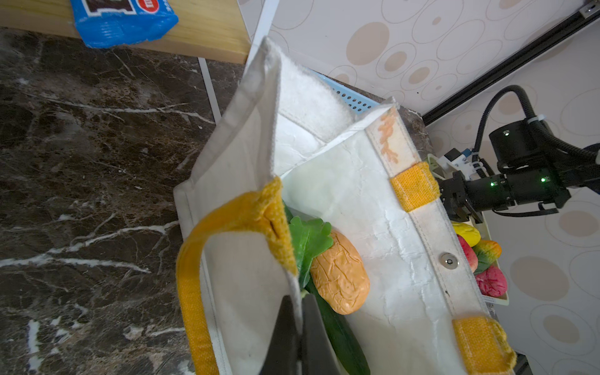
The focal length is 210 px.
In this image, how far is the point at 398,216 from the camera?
0.754 feet

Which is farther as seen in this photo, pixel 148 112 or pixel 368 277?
pixel 148 112

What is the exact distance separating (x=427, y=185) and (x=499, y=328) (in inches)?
5.04

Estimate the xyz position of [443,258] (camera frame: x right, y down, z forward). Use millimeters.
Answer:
(149, 67, 212)

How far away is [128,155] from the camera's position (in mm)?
271

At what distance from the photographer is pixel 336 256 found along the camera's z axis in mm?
251

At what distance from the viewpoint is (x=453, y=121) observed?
74.8 centimetres

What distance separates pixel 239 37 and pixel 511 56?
822 mm

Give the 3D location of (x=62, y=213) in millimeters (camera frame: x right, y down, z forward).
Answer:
(-252, 26, 222)

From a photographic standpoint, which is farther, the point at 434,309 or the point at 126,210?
the point at 126,210

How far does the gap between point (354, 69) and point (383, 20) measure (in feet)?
0.402

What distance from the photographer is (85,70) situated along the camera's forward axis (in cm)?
27.9

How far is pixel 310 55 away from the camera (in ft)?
1.706

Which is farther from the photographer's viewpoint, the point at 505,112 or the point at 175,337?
the point at 505,112

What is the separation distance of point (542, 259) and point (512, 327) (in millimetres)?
203

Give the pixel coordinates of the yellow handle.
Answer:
(194,292)

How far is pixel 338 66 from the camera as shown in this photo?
0.563 m

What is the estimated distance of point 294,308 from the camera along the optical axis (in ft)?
0.247
